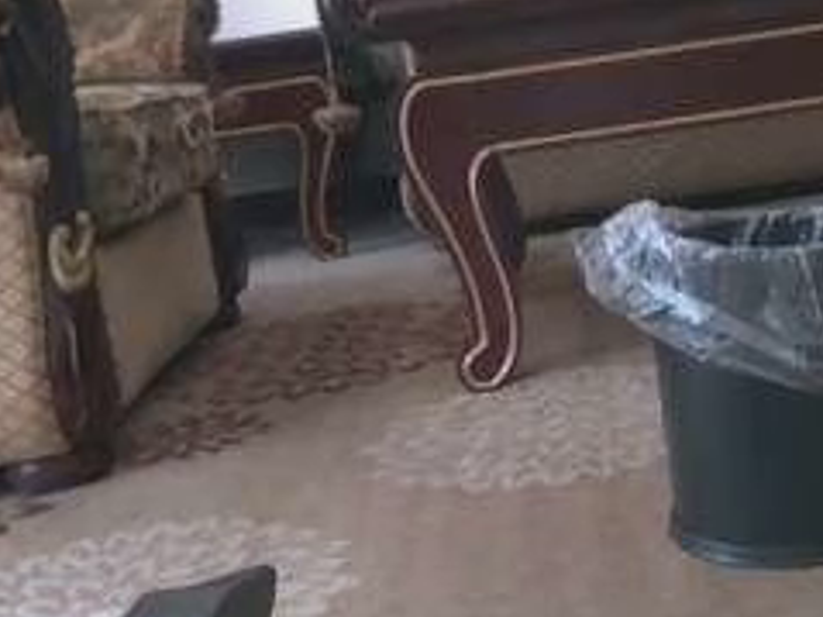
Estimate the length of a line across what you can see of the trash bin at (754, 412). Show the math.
Physical span ≈ 30.5 cm
Endpoints: (747, 214), (761, 565)
Span in pixels = √((761 - 747)² + (565 - 214)²) = 351 px
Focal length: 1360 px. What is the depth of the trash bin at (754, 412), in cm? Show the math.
Depth = focal length · physical span / span in pixels = 1360 · 30.5 / 351 = 118.2 cm
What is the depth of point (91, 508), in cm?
153.5
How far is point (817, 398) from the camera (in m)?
1.090
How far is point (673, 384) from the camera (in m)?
1.151
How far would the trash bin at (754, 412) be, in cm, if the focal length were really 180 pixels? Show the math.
Depth = focal length · physical span / span in pixels = 180 · 30.5 / 351 = 15.6 cm
